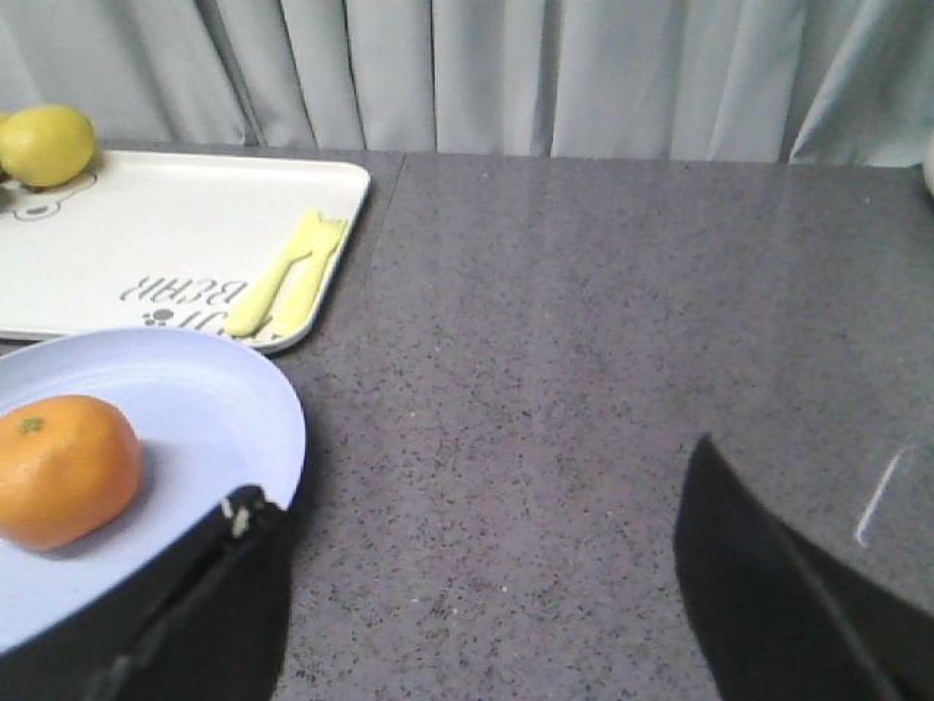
In gripper-forward terms, how far away is the plate at [215, 415] from the tips? Roughly is fine. Reply in plain English.
Answer: That'd be 276 mm.
how far left-right is the orange at [69, 446] relative to the hand
Roughly is fine. Reply in plain English.
Answer: Estimate: 183 mm to the left.
To get my fingers lined up with the plate at [215, 415], which way and how far do I move sideways? Roughly is fine. Reply in plain English.
Answer: Probably 148 mm to the left.
